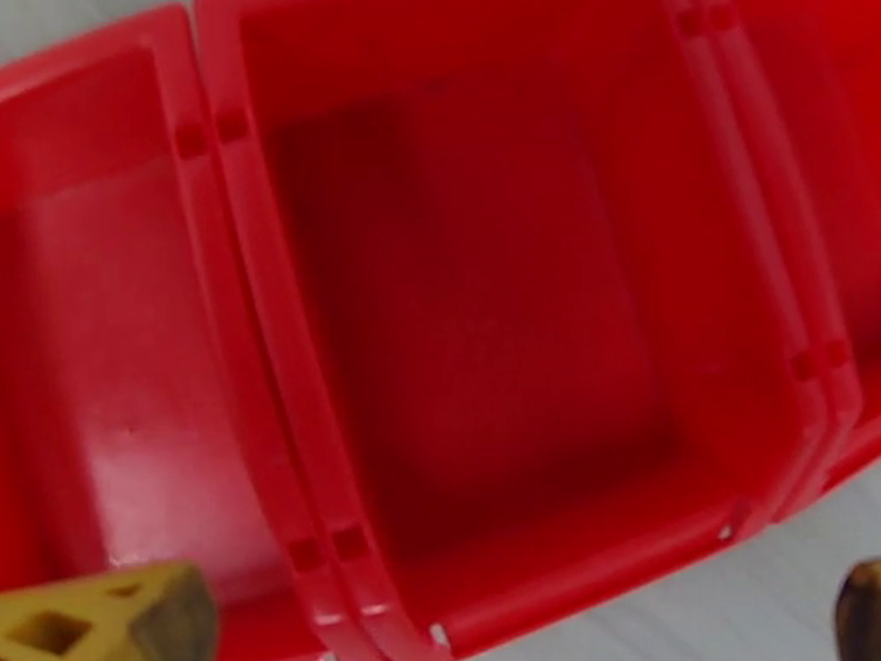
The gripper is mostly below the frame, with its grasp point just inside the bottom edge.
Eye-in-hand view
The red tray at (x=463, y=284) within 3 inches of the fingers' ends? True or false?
False
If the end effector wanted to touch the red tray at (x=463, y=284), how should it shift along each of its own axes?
0.6 inches to the left, 0.9 inches down, 5.6 inches forward
